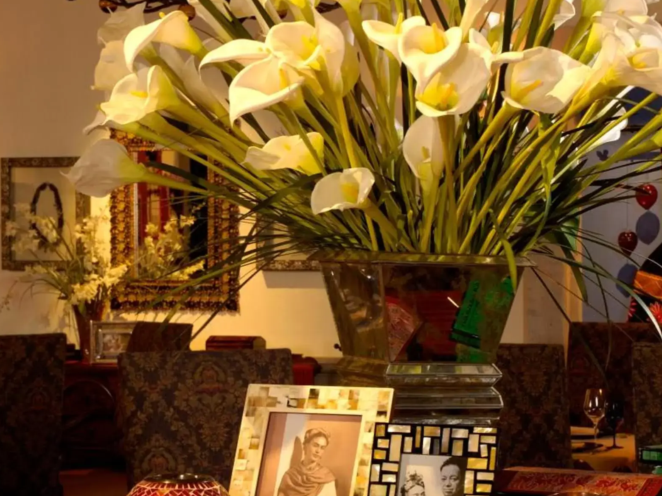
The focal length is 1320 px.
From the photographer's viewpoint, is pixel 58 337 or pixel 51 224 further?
pixel 51 224

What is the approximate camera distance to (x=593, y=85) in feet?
4.65

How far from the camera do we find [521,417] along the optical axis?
446 cm

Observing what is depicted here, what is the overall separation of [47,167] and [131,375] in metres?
4.17

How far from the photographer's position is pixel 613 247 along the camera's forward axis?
1527mm

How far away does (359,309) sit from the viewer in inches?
61.3

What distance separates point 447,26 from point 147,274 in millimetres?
5456

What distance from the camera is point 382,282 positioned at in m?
1.50

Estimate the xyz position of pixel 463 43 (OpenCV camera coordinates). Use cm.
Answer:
(13, -20, 130)

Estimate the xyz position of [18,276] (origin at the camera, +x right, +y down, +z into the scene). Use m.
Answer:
(-1.78, 0.16, 7.65)

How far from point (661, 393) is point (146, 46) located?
2.80 m

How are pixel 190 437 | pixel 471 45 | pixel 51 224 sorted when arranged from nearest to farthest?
pixel 471 45, pixel 190 437, pixel 51 224

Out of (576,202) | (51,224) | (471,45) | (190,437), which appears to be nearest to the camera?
(471,45)

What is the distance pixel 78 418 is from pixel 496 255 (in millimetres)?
4647

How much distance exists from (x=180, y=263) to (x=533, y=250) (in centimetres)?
42

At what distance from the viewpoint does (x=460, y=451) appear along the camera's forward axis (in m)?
1.43

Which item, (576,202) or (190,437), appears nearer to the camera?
(576,202)

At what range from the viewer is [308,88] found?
1.47 m

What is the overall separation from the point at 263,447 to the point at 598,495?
412mm

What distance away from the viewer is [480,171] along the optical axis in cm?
145

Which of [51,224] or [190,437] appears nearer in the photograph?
[190,437]

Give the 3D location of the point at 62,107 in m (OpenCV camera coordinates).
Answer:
(-1.52, -0.79, 7.59)

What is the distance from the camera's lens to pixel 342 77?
1423 millimetres
